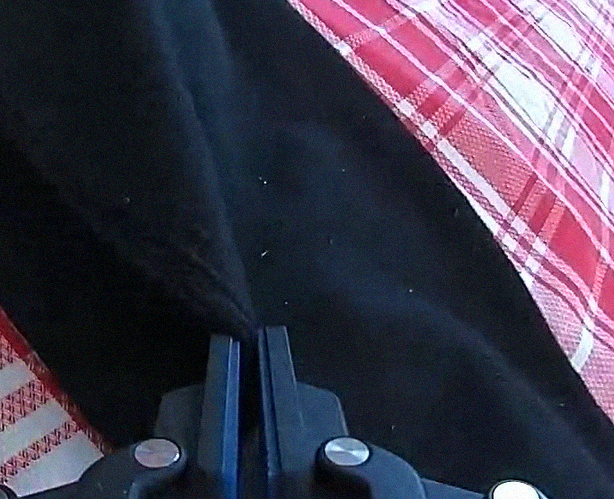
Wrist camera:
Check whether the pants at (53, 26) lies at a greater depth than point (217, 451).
Yes
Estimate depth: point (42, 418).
12.6 cm
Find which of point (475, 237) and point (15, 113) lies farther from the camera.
Point (475, 237)
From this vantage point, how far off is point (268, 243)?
15.9 cm
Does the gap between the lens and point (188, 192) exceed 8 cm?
Yes
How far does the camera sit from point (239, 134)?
17.1 cm
